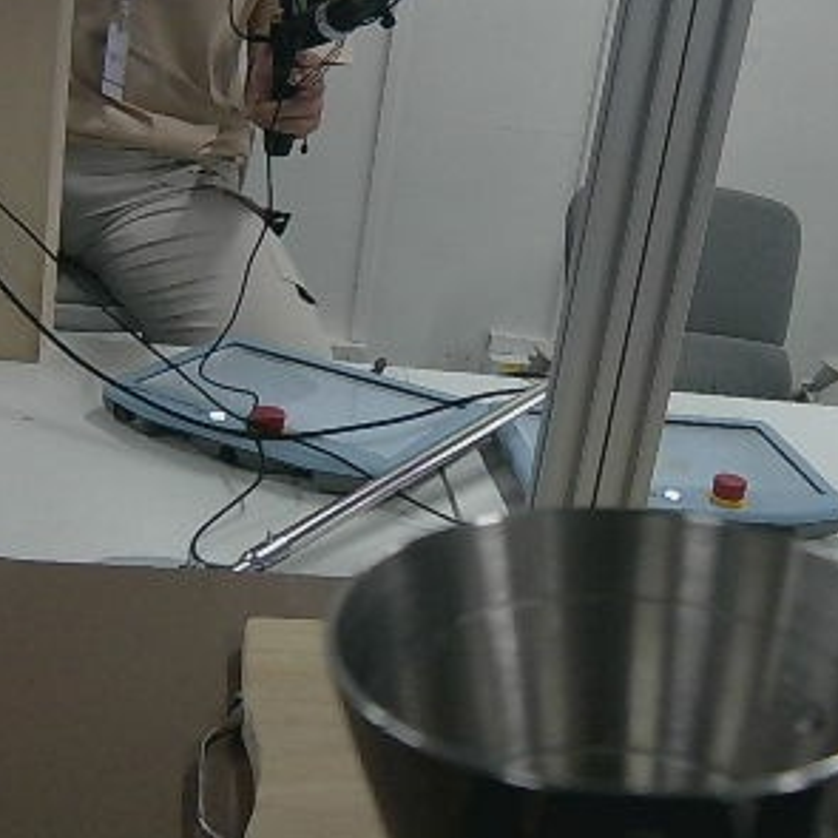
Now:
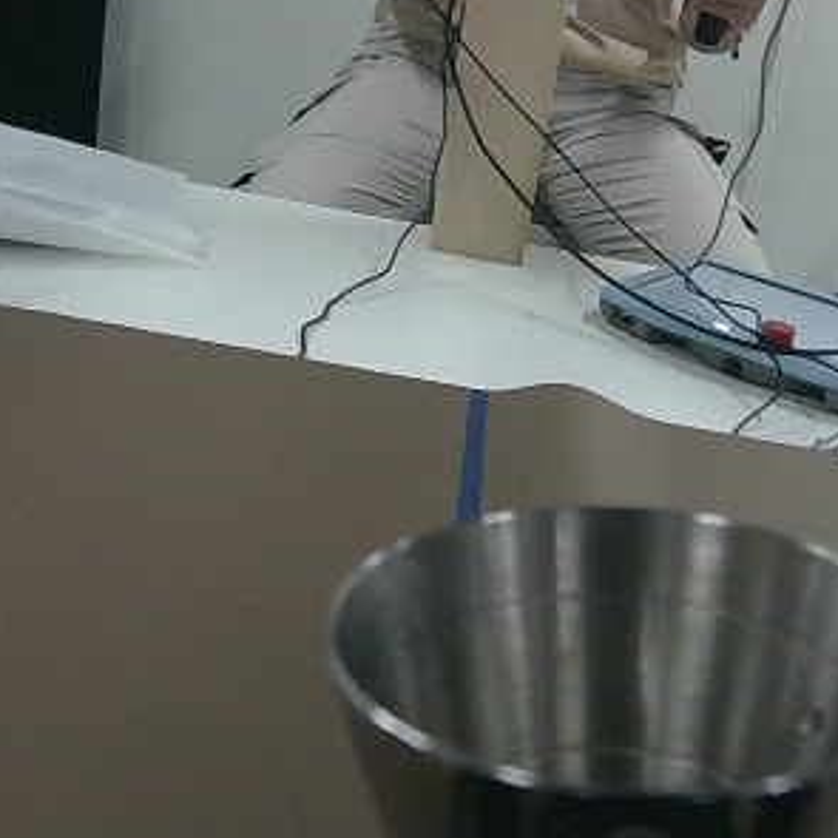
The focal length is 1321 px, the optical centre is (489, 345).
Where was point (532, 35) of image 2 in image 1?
[19, 132]
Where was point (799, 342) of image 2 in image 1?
[292, 425]
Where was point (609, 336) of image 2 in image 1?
[109, 433]
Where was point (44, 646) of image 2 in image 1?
out of view
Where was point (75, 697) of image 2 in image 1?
out of view
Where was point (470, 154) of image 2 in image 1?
out of view
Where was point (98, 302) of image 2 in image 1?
out of view
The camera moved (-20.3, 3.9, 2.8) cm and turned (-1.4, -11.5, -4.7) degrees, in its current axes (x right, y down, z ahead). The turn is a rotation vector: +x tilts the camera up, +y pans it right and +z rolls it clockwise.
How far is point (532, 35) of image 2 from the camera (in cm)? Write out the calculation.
Match in image 1: (19, 132)
Lens distortion: small
Corrected for the turn = (19, 132) rotated by (1.4, 11.5, 4.7) degrees = (319, 84)
Shift in x = 319 - 532 = -213 px
Pixels from centre = 319 - 489 = -170 px
Depth = (focal length * move right - pixels from centre * move ahead) / shift = (1321 * (-20.3) - (-170) * 2.8) / (-213) = (-26816.3 - (-476)) / (-213) = -26340.3 / (-213) = 123.7 cm
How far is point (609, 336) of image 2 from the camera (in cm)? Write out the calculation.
Match in image 1: (109, 433)
Lens distortion: small
Corrected for the turn = (109, 433) rotated by (1.4, 11.5, 4.7) degrees = (380, 378)
Shift in x = 380 - 609 = -229 px
Pixels from centre = 380 - 489 = -109 px
Depth = (focal length * move right - pixels from centre * move ahead) / shift = (1321 * (-20.3) - (-109) * 2.8) / (-229) = (-26816.3 - (-305.2)) / (-229) = -26511.1 / (-229) = 115.8 cm
